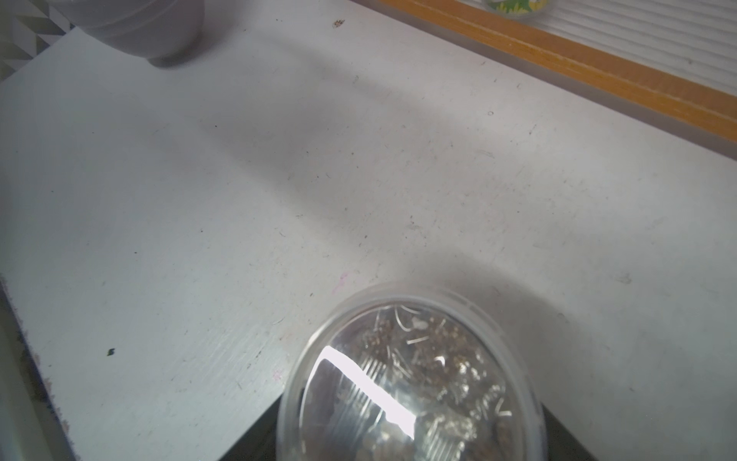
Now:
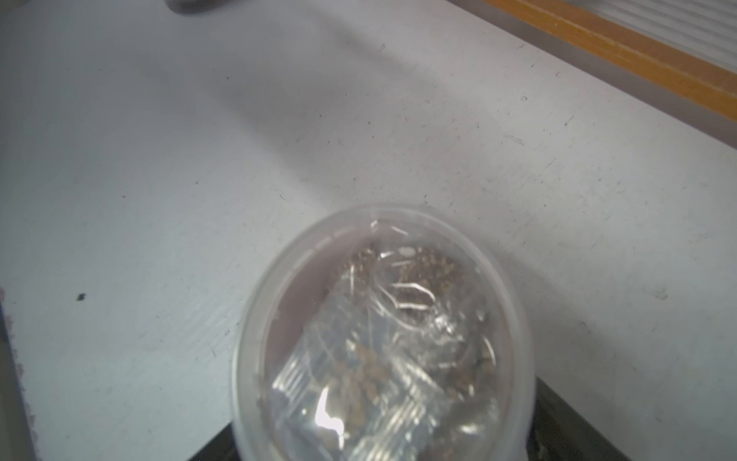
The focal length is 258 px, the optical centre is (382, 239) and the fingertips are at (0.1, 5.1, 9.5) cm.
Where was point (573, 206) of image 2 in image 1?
[543, 209]
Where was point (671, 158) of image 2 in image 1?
[625, 153]
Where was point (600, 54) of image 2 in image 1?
[551, 68]
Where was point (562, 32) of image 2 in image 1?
[517, 51]
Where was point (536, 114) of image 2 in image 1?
[502, 126]
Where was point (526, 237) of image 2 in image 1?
[504, 243]
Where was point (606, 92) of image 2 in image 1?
[563, 98]
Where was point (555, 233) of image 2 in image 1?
[529, 236]
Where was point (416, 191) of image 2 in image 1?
[402, 214]
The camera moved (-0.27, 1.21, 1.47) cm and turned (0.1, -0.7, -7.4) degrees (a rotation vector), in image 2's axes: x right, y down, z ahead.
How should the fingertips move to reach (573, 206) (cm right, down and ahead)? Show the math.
In image 1: (543, 209)
Lens distortion: small
Without the rotation = (543, 209) rotated by (-0.1, 0.7, 7.4) degrees = (550, 231)
Shift in y = 231 − 206 = 25 px
Pixels from centre = 231 − 239 = -8 px
Depth = (focal length × move down − pixels from centre × move ahead) ÷ shift = (258 × 1.21 − (-8) × 1.47) ÷ 25 = (312.18 − (-11.76)) ÷ 25 = 323.94 ÷ 25 = 13.0 cm
Right of the camera = (x − centre x) × depth ÷ focal length = (573 − 382) × 13.0 ÷ 258 = 9.6 cm
Down from the camera = (y − centre y) × depth ÷ focal length = (206 − 239) × 13.0 ÷ 258 = -1.7 cm
Offset = (right, down, depth) − fingertips = (9.6, -1.7, 13.0) − (0.1, 5.1, 9.5) = (9.5, -6.8, 3.5) cm
Is that point where the fingertips would close? no
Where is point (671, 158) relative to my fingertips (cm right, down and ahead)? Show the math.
In image 1: (625, 153)
Lens distortion: small
Without the rotation = (625, 153) rotated by (-0.1, 0.7, 7.4) degrees = (640, 185)
Shift in x = 640 − 671 = -31 px
Pixels from centre = 640 − 382 = 258 px
Depth = (focal length × move right − pixels from centre × move ahead) ÷ shift = (258 × (-0.27) − 258 × 1.47) ÷ (-31) = (-69.66 − 379.26) ÷ (-31) = -448.92 ÷ (-31) = 14.5 cm
Right of the camera ≈ 16.3 cm
Down from the camera ≈ -4.3 cm
Offset = (right, down, depth) − fingertips = (16.3, -4.3, 14.5) − (0.1, 5.1, 9.5) = (16.2, -9.4, 5.0) cm
Is that point where the fingertips would close? no
